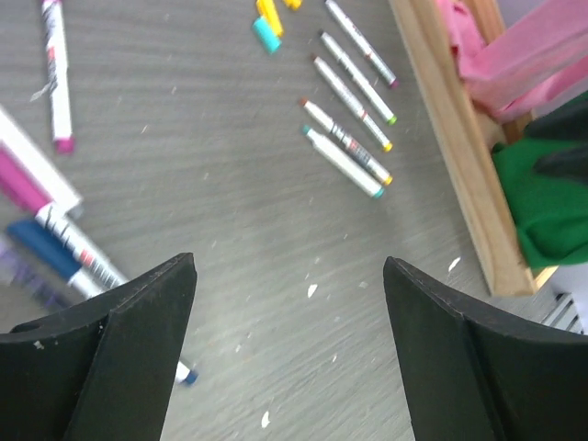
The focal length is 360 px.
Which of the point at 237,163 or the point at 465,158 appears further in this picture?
the point at 465,158

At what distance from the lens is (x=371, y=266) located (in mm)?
364

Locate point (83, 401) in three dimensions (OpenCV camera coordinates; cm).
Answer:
(-4.2, 3.5, 7.0)

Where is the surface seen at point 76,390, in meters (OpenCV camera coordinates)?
(-0.042, 0.032, 0.068)

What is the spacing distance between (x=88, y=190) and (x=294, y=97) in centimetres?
20.5

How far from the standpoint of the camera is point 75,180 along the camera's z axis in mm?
223

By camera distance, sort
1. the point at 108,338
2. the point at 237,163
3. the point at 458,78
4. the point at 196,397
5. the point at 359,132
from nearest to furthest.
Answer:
the point at 108,338
the point at 196,397
the point at 237,163
the point at 359,132
the point at 458,78

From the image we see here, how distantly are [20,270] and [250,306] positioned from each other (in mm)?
147

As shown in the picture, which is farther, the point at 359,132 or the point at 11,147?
the point at 359,132

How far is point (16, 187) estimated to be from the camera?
0.198 meters

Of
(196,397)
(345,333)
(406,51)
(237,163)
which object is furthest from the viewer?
(406,51)

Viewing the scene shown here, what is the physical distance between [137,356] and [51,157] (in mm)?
179

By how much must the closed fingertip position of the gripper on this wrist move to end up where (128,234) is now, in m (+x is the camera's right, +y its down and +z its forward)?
(-0.107, -0.008, 0.085)

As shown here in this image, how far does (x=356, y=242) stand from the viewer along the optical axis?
1.178 feet

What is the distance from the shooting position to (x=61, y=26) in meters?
0.228

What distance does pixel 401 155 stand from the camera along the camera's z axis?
435 millimetres

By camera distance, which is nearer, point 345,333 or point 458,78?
point 345,333

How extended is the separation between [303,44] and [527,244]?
36.4 cm

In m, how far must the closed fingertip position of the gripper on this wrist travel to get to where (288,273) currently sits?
0.156

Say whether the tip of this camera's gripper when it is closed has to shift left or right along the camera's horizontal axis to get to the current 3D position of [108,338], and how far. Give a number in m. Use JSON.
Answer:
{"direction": "left", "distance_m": 0.039}

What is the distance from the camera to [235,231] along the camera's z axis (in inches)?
11.10

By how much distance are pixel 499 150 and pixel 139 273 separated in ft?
1.799

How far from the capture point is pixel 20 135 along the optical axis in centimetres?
20.4

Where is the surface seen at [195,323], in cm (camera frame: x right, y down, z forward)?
(-6.9, 7.1, 24.9)

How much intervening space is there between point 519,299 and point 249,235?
469 millimetres

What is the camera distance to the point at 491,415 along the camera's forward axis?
2.80 inches

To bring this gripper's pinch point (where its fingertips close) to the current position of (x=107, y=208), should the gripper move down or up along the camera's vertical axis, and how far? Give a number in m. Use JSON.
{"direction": "up", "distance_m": 0.026}
